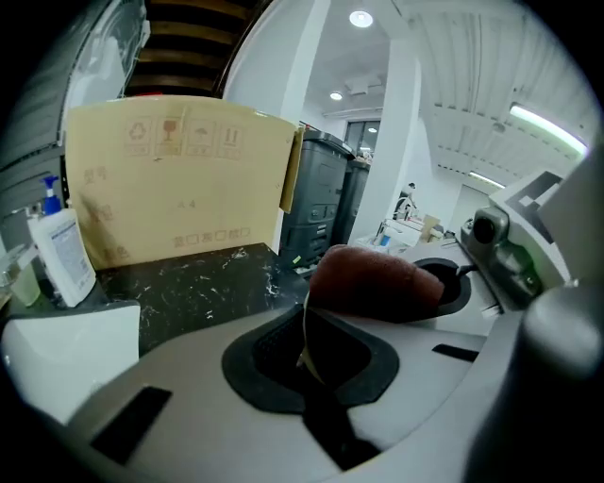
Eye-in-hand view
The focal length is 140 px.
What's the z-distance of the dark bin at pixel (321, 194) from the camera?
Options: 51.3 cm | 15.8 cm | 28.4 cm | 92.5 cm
92.5 cm

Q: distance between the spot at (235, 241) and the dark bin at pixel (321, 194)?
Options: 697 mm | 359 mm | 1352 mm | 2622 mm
697 mm

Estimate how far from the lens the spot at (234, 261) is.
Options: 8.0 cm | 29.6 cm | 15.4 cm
29.6 cm

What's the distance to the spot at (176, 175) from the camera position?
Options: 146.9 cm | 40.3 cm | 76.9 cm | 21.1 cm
21.1 cm

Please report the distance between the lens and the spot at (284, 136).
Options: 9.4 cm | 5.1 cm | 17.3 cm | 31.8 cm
31.8 cm

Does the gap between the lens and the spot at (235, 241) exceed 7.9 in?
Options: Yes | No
Yes

